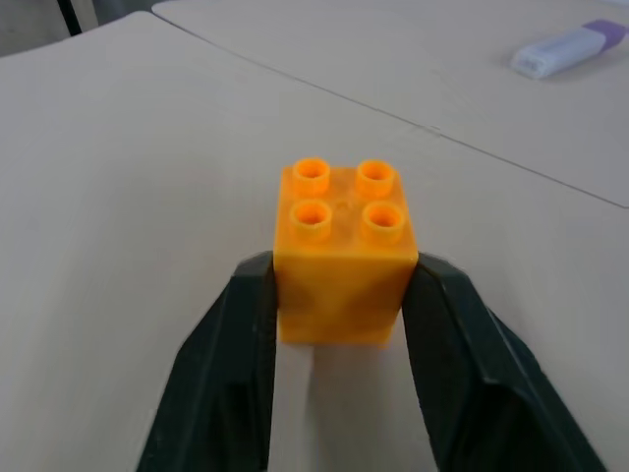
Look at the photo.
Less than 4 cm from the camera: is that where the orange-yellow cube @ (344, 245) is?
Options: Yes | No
No
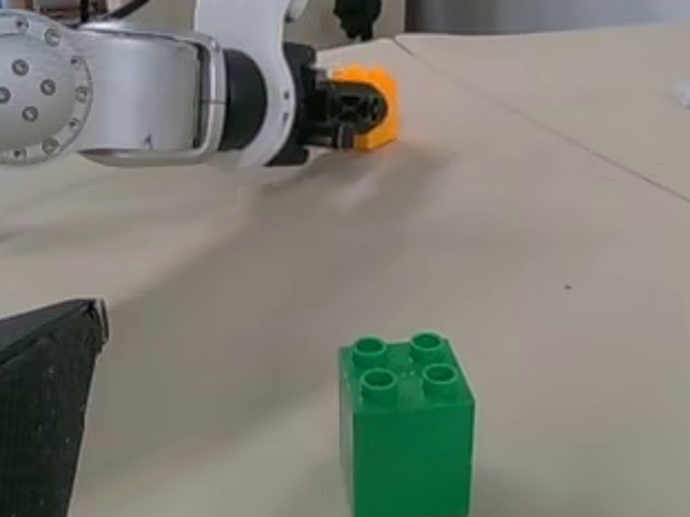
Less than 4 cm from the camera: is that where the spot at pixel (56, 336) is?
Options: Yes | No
No
